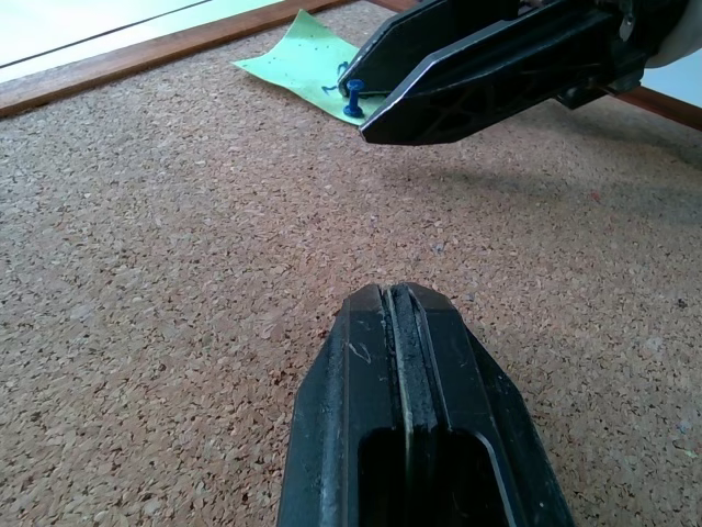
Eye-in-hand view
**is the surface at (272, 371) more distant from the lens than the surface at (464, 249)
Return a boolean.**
false

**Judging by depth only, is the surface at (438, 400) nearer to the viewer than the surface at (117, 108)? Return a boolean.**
true

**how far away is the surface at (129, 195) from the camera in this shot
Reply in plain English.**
The range from the camera to the surface at (129, 195) is 0.129 m.

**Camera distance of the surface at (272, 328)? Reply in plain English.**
Measured from the camera, the surface at (272, 328) is 0.104 m away.

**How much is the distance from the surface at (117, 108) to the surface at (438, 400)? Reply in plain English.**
The distance of the surface at (117, 108) from the surface at (438, 400) is about 0.157 m.

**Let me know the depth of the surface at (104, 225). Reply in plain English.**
The surface at (104, 225) lies at roughly 0.120 m from the camera.

